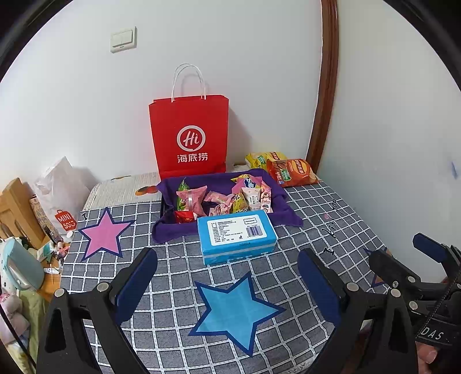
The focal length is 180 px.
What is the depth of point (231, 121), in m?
0.61
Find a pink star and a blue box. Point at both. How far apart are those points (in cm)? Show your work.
Pink star: at (103, 235), depth ≈ 37.8 cm
Blue box: at (234, 236), depth ≈ 34.5 cm
Offset across the image ≈ 34.3 cm
Depth offset = 37.8 - 34.5 = 3.3 cm
Total distance = √(offset across the image² + depth offset²) = √(34.3² + 3.3²) = 34.5 cm
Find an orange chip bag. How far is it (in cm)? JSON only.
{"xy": [290, 173], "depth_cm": 57.7}
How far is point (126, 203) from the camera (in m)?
0.48
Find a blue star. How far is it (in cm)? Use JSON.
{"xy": [234, 312], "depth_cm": 27.1}
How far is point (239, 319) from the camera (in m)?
0.26
